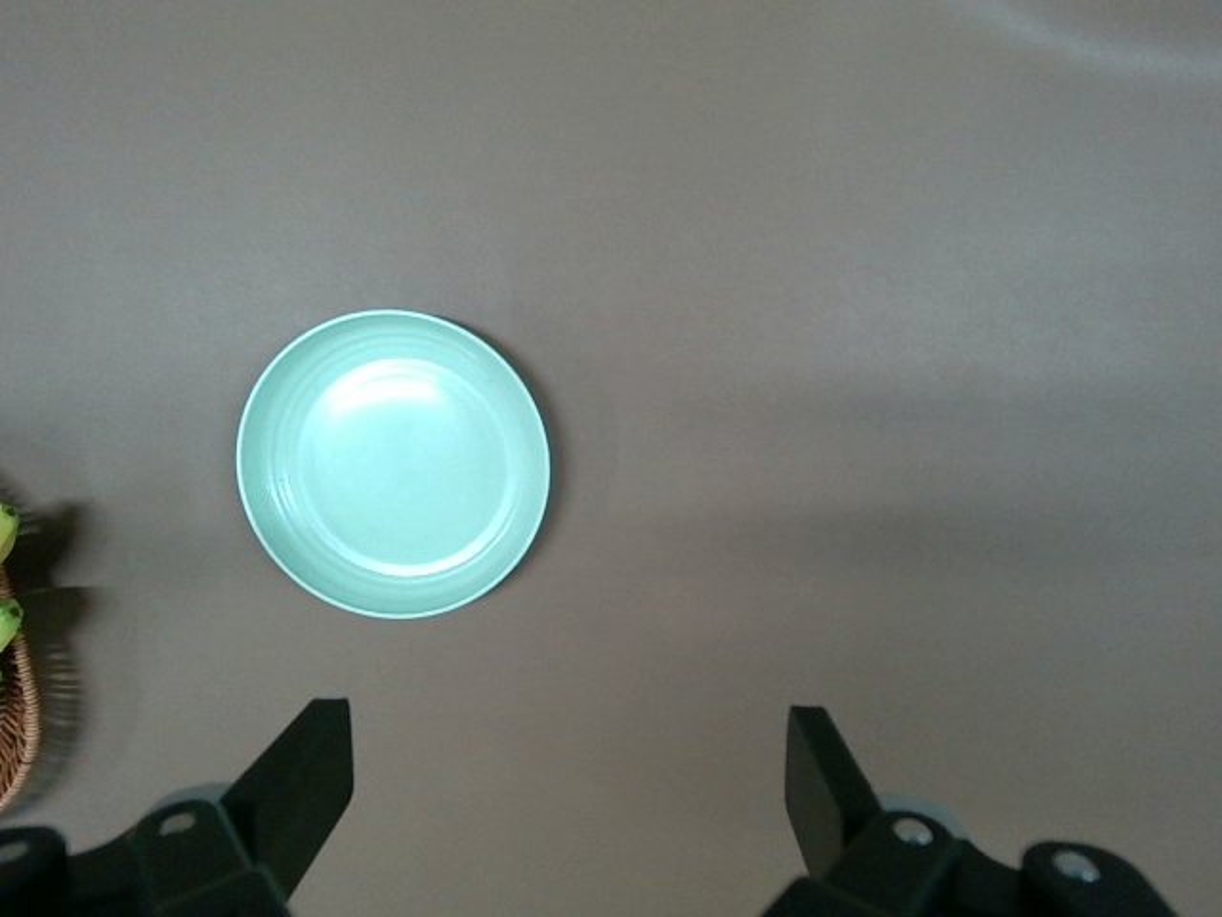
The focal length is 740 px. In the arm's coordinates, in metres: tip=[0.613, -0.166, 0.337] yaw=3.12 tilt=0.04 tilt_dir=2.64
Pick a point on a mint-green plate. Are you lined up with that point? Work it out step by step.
Mint-green plate: pixel (396, 469)
Where the gripper would land: (584, 505)
Gap right in the image: about -0.124 m
Gap up in the image: about 0.029 m
Image right, in the arm's axes = (cos(yaw), sin(yaw)) = (cos(3.12), sin(3.12)) = (-1.000, 0.022)
Image up, in the arm's axes = (-sin(yaw), cos(yaw)) = (-0.022, -1.000)
Move = gap right * image right + gap up * image up = -0.124 * (-1.000, 0.022) + 0.029 * (-0.022, -1.000) = (0.123, -0.032) m
New position = tip + move = (0.613, -0.166) + (0.123, -0.032) = (0.736, -0.198) m
Distance to move = sqrt(0.123^2 + (-0.032)^2) = 0.127 m
Lined up (within 0.02 m)? 0.127 >= 0.02, so no
